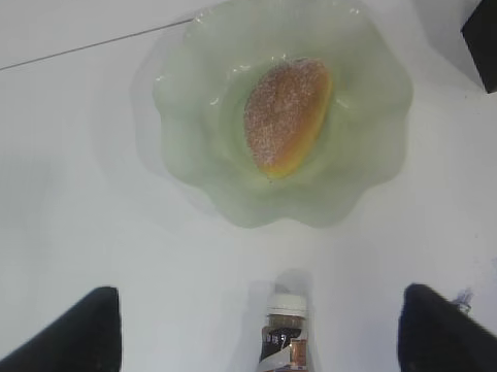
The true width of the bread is 6.7 centimeters.
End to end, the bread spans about 10.4 centimeters.
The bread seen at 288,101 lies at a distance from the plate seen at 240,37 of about 9.4 centimeters.
